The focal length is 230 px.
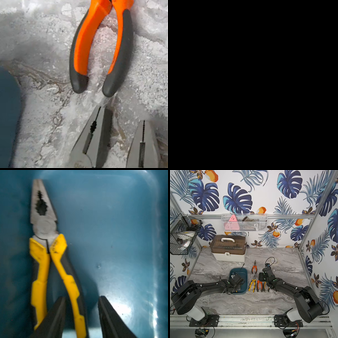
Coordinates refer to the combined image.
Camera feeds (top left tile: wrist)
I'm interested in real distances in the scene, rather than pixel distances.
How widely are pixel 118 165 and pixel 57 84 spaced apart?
9.0 cm

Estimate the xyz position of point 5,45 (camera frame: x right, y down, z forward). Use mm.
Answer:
(-77, -39, 280)

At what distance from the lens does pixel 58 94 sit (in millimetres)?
228

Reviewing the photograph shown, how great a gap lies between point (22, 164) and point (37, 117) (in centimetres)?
3.8

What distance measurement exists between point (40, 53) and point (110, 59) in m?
0.078

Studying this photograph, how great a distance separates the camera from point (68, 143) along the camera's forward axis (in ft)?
0.689

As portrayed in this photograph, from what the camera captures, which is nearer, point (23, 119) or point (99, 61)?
point (99, 61)

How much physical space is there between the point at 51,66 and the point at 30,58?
0.028 metres

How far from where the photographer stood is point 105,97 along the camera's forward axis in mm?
203

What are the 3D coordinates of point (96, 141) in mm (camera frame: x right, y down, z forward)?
(11, 39, 180)

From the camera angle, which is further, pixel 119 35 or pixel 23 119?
pixel 23 119

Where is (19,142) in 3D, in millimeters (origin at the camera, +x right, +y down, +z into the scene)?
(-51, 47, 237)

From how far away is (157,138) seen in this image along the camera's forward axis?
0.171 meters

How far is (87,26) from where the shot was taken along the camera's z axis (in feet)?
0.700

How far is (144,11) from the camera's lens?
0.202 metres

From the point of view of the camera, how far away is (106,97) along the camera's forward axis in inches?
7.97

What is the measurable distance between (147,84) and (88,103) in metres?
0.054

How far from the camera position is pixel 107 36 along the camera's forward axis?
0.710 feet

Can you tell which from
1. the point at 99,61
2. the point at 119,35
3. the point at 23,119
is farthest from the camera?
the point at 23,119

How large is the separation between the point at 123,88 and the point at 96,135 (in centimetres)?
4.2

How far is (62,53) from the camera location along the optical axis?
9.37 inches

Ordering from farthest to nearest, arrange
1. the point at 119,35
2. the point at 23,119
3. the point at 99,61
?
the point at 23,119 > the point at 99,61 > the point at 119,35
